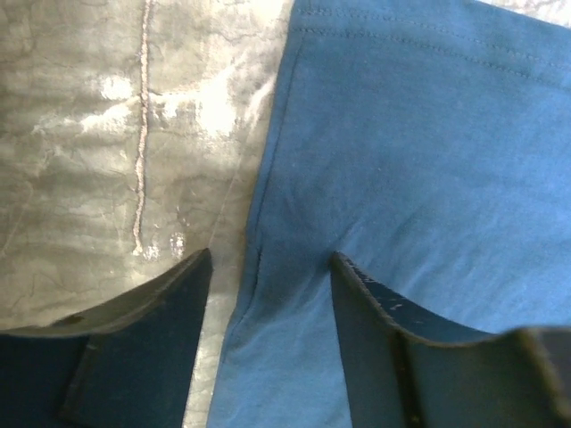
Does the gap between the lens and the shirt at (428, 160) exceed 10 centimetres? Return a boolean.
true

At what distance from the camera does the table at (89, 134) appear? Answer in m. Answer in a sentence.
The table at (89, 134) lies at roughly 0.133 metres from the camera.

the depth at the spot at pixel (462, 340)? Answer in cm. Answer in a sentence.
In camera coordinates, the spot at pixel (462, 340) has a depth of 6.4 centimetres.

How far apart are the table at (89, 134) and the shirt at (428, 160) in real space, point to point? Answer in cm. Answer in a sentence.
The vector from the table at (89, 134) to the shirt at (428, 160) has a length of 13.6 centimetres.

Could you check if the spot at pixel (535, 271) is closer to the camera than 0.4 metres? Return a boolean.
true

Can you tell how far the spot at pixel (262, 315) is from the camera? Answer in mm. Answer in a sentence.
In camera coordinates, the spot at pixel (262, 315) has a depth of 162 millimetres.

